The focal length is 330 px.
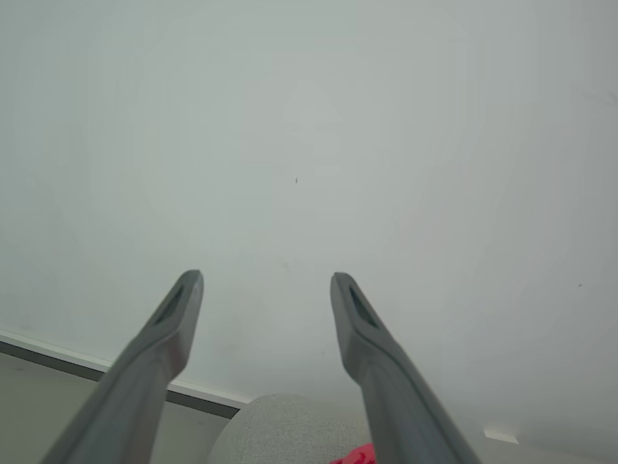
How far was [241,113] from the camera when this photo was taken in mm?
534

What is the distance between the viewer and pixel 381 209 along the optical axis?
576mm

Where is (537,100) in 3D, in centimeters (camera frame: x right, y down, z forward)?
(33.1, -19.1, 52.1)

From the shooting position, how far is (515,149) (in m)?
0.54

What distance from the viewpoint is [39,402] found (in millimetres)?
629

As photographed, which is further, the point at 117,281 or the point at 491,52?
the point at 117,281

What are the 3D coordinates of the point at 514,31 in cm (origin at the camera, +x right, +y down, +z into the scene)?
(28.2, -27.6, 49.5)

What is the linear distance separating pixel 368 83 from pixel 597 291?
537mm

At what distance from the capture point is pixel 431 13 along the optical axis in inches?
19.32

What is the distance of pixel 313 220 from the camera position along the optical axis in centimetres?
58.4

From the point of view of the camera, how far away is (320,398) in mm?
709

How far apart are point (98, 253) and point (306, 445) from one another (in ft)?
1.73

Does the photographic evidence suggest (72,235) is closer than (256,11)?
No

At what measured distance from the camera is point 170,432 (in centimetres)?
67.4

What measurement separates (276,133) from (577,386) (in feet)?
2.51

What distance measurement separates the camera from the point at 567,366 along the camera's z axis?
65.5cm

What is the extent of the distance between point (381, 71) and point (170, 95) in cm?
33.0

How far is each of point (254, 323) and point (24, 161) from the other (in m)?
0.54

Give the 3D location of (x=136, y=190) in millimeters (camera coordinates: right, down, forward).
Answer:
(-317, -78, 572)

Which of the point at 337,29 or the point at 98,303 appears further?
the point at 98,303

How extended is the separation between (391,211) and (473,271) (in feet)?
0.61
